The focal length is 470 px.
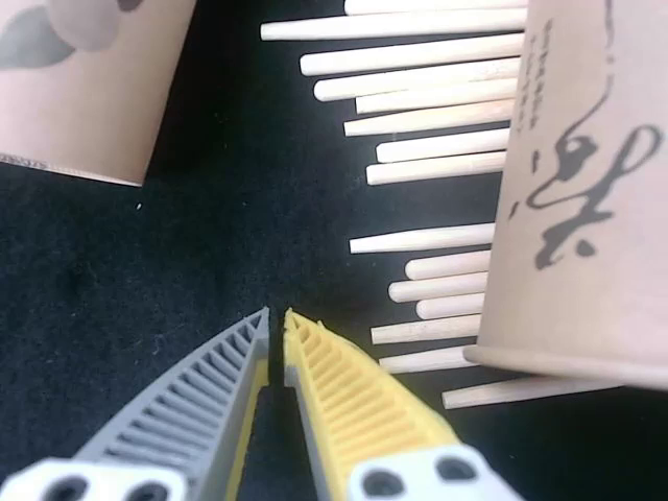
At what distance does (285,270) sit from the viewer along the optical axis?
13.6 cm

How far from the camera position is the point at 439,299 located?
0.428ft

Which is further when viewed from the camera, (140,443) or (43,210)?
(43,210)

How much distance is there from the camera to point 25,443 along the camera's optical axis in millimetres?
136

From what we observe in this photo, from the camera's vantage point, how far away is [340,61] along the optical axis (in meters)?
0.14

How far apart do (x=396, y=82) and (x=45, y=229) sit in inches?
4.39

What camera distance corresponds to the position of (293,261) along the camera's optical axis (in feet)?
0.45

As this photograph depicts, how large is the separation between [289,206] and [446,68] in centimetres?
5.9

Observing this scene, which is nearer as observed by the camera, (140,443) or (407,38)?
(140,443)

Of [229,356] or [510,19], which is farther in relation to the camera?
[510,19]

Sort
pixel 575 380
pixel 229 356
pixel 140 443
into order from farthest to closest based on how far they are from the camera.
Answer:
pixel 575 380 > pixel 229 356 > pixel 140 443

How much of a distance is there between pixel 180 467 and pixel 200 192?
8.2 cm

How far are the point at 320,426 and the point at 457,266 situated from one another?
0.208ft

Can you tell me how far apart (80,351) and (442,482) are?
0.11 metres

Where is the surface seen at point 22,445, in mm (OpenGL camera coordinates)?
(-86, -58, -136)

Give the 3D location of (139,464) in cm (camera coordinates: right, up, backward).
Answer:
(-2.9, -3.6, -7.7)

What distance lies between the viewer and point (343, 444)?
8.3 centimetres

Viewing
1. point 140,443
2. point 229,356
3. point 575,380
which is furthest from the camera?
point 575,380

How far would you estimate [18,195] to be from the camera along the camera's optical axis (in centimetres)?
14.2

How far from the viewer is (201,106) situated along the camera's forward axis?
142mm

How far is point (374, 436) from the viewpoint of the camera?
0.08m

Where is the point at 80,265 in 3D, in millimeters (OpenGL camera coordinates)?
(-71, -6, -140)

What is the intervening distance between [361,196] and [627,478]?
0.10 metres
